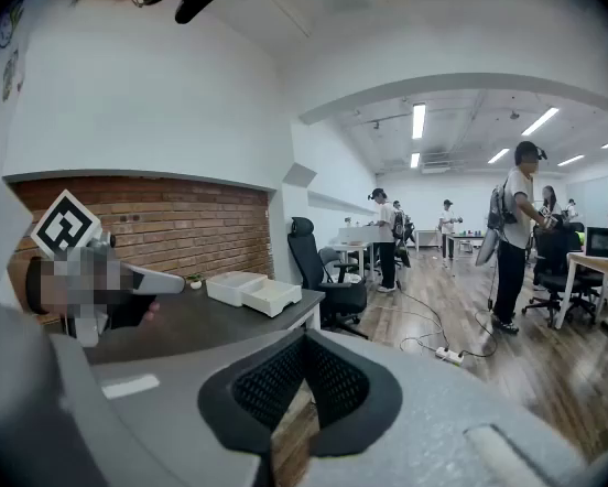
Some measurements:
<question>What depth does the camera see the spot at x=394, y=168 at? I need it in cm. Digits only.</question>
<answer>463.7</answer>
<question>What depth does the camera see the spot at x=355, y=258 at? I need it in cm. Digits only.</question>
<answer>328.8</answer>
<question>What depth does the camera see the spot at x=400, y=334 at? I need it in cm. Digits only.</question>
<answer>131.8</answer>
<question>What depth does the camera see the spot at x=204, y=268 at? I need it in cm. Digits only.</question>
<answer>101.3</answer>
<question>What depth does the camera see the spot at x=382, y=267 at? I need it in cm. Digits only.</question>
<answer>241.7</answer>
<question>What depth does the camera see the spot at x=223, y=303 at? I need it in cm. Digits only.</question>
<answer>65.7</answer>
